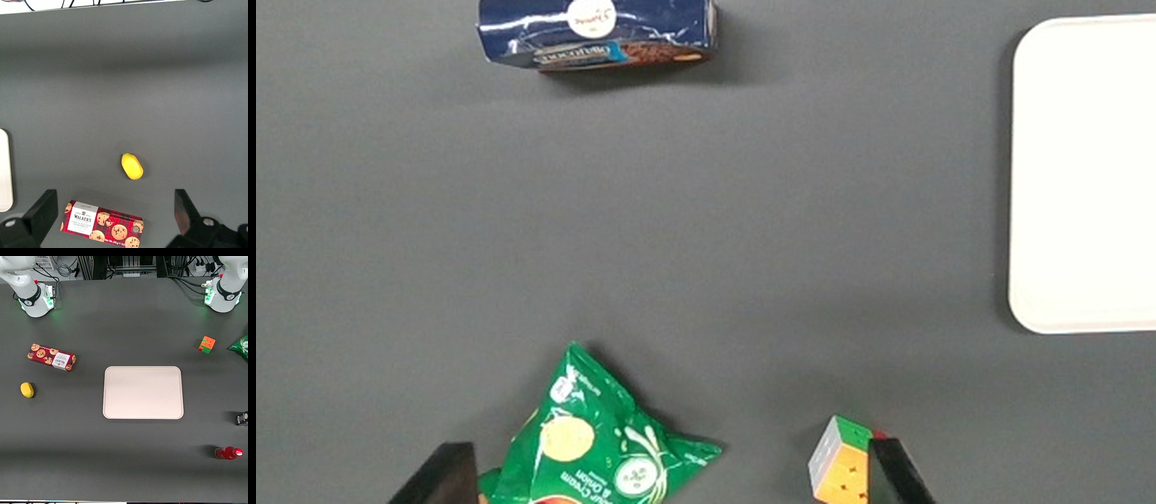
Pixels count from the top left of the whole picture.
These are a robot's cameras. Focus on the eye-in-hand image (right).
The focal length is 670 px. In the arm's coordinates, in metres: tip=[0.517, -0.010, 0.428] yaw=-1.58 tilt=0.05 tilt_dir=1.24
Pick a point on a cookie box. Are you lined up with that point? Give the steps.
Cookie box: pixel (598, 28)
Where the gripper would land: (722, 214)
Error right in the picture ≈ -0.075 m
Error up in the picture ≈ 0.140 m
Picture right, in the arm's axes = (cos(yaw), sin(yaw)) = (cos(-1.58), sin(-1.58)) = (-0.009, -1.000)
Picture up, in the arm's axes = (-sin(yaw), cos(yaw)) = (1.000, -0.009)
Move = error right * picture right + error up * picture up = -0.075 * (-0.009, -1.000) + 0.140 * (1.000, -0.009) = (0.141, 0.074) m
New position = tip + move = (0.517, -0.010) + (0.141, 0.074) = (0.658, 0.064) m
Length of the move = sqrt(0.141^2 + 0.074^2) = 0.159 m
Lined up (within 0.02 m)? 0.159 >= 0.02, so no
